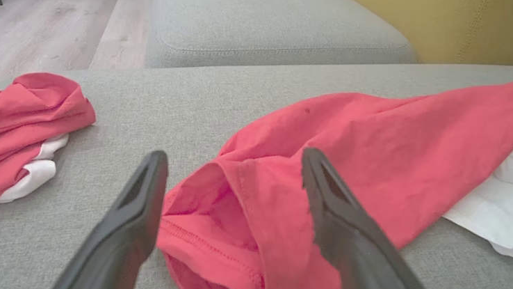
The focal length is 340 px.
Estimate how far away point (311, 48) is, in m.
0.659
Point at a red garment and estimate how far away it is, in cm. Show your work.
Location: (378, 158)
Endpoints: (324, 95), (413, 238)
Size in pixels = √((413 - 324)² + (238 - 95)²) = 168 px
Real size ≈ 14.4 cm
Depth = focal length × real size / size in pixels = 340 × 14.4 / 168 = 29.1 cm
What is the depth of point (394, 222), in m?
0.239
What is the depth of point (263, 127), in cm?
28.0
